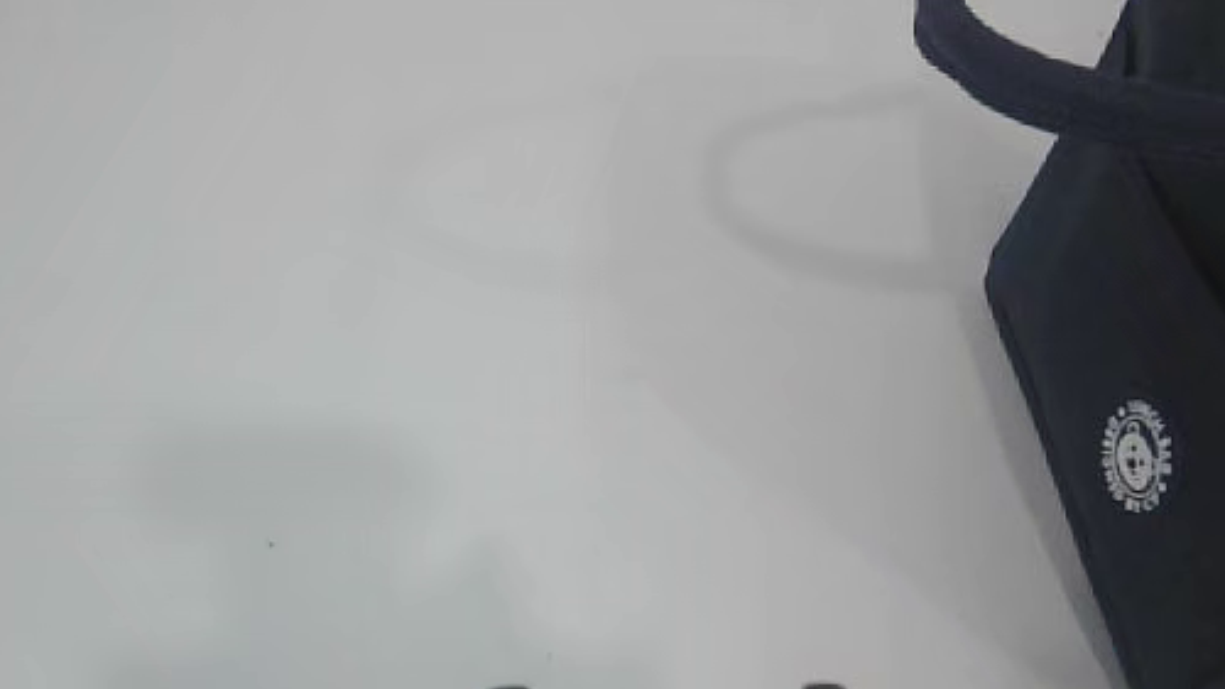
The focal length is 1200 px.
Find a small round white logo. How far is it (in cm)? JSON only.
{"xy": [1135, 457], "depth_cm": 28.0}
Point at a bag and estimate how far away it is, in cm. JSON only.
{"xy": [1206, 285], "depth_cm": 25.0}
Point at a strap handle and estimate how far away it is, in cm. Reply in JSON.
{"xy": [1059, 96], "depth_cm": 22.8}
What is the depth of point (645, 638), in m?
0.304
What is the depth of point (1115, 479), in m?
0.289
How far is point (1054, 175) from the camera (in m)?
0.324
